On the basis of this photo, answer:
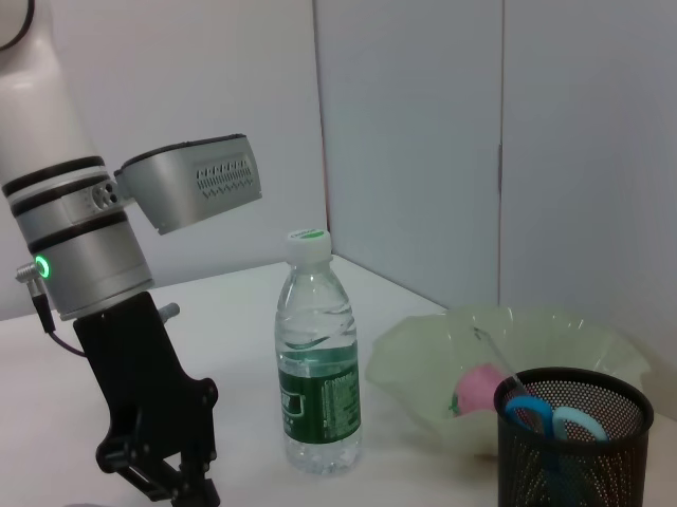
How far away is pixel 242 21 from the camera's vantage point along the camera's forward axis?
87.9 cm

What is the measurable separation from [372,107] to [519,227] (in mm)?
295

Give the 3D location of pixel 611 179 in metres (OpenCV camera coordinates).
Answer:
(0.213, -0.061, 0.517)

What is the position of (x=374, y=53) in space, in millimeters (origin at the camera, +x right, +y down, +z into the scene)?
(37, -251, 799)

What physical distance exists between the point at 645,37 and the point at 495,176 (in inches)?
7.94

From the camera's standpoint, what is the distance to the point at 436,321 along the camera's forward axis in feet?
1.968

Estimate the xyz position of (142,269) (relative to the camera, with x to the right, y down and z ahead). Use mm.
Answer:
(-117, 9, 369)

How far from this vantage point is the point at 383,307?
0.780 m

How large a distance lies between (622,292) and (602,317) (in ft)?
0.114

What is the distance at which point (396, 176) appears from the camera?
810 millimetres

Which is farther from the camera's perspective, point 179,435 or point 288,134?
point 288,134

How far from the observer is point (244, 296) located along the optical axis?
847mm

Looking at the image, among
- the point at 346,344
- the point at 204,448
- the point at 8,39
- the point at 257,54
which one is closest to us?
the point at 8,39

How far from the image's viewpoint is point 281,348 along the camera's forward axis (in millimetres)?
454

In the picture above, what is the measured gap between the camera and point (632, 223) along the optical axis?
0.509m

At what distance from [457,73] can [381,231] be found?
10.54 inches

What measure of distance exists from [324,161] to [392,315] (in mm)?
323

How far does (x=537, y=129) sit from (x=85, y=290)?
411mm

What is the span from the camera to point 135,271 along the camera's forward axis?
0.364 meters

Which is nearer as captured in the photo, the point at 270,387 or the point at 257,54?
the point at 270,387

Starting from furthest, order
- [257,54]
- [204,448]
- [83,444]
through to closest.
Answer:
[257,54] > [83,444] > [204,448]

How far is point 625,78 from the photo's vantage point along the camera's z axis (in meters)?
0.489

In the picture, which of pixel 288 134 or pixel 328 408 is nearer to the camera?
pixel 328 408
